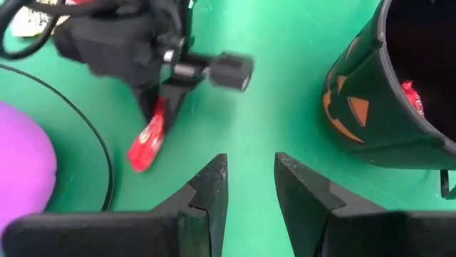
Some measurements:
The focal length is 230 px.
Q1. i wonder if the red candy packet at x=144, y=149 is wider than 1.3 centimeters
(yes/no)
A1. yes

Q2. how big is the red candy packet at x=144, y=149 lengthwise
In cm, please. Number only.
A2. 6.8

